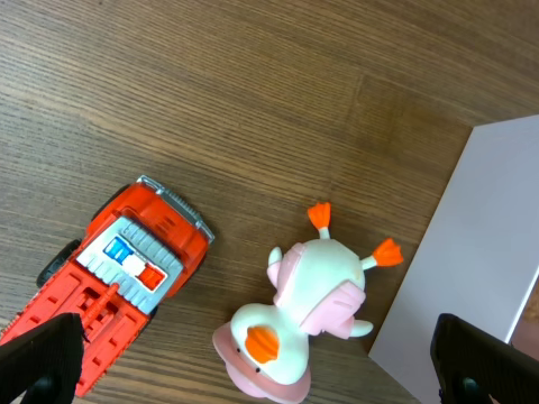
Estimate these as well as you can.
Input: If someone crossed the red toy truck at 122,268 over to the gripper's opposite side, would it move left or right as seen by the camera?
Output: right
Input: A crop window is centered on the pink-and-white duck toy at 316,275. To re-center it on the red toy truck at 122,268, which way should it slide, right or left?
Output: left
